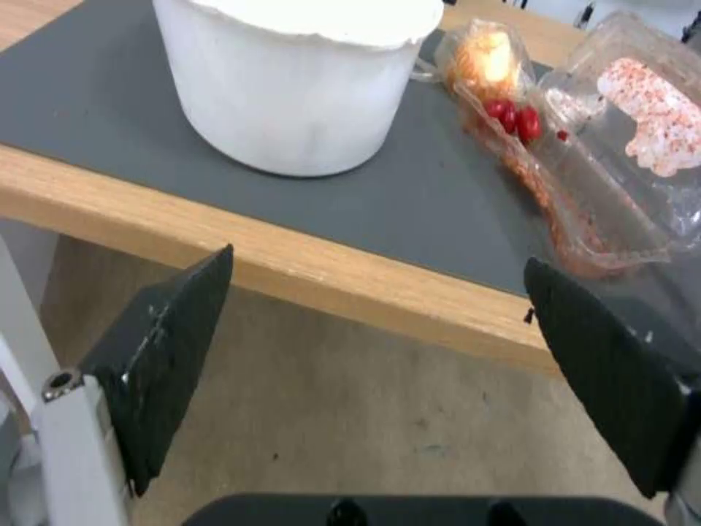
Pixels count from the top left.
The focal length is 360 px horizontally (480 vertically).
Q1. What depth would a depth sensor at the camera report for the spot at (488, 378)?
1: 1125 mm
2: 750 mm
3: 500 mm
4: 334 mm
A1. 1: 1125 mm

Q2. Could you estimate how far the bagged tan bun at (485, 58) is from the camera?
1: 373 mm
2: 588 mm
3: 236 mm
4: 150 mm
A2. 1: 373 mm

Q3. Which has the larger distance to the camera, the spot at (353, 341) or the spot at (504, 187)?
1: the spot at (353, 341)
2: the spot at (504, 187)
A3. 1: the spot at (353, 341)

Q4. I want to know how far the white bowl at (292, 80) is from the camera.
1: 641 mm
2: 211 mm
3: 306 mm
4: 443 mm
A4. 2: 211 mm

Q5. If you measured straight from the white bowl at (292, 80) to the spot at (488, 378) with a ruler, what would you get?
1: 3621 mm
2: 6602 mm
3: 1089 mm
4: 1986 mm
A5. 3: 1089 mm

